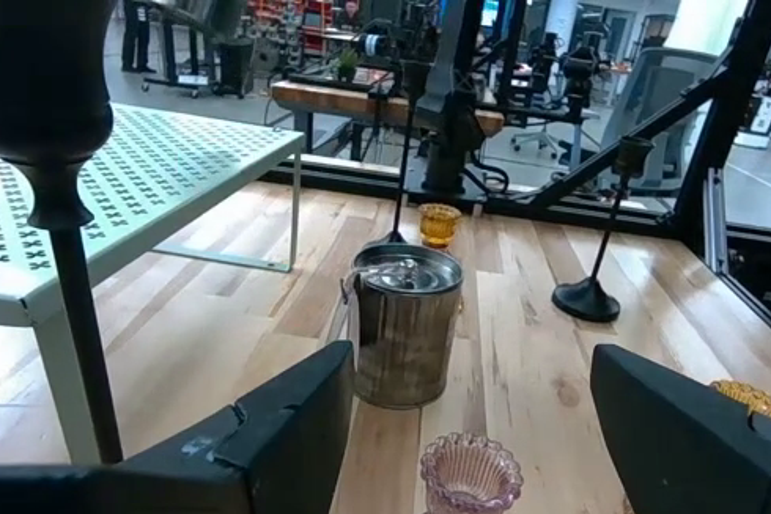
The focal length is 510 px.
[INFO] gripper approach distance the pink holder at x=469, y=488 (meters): 0.07
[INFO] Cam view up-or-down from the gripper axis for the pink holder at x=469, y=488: down
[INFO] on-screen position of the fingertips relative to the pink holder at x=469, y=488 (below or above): above
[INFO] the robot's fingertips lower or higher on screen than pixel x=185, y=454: higher
